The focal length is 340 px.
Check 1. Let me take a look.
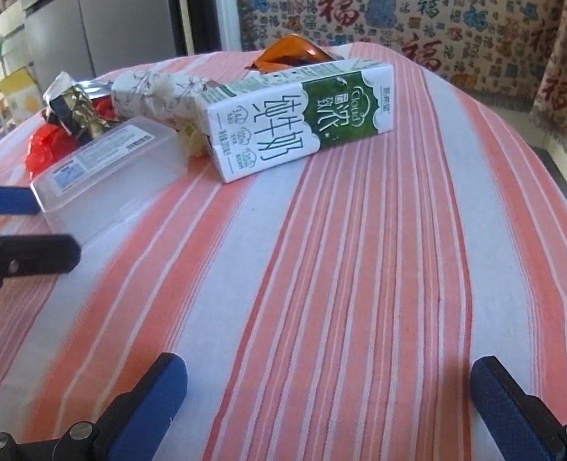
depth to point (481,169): 17.5 cm.
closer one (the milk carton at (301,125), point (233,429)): Point (233,429).
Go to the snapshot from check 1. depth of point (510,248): 13.0 cm.
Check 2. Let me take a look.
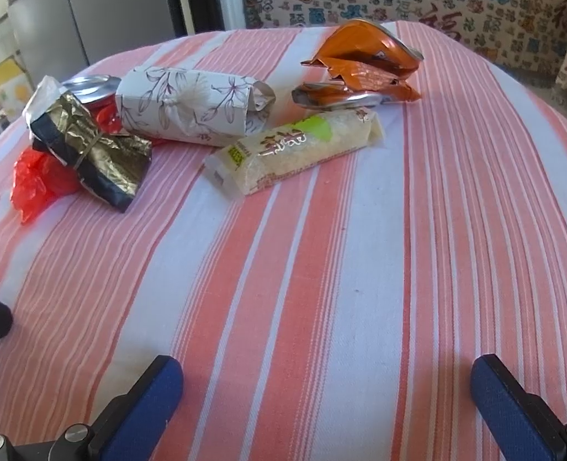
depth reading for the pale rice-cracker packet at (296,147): 15.8 cm.
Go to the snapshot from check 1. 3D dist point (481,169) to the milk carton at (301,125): 10.9 cm.
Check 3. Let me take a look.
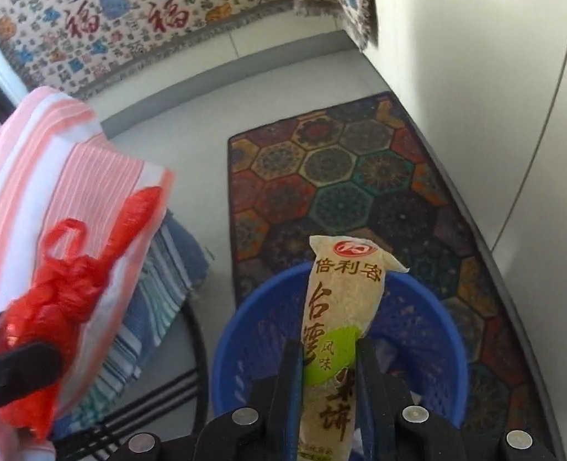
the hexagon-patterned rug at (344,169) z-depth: 74.8 cm.
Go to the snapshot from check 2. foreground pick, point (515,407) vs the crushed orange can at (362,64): Point (515,407).
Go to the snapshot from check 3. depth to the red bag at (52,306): 10.7 cm.
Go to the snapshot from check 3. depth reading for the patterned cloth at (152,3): 75.7 cm.
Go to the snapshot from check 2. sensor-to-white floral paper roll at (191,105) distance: 15.9 cm.
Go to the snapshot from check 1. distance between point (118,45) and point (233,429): 129.7 cm.
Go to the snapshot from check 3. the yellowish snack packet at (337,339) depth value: 10.4 cm.
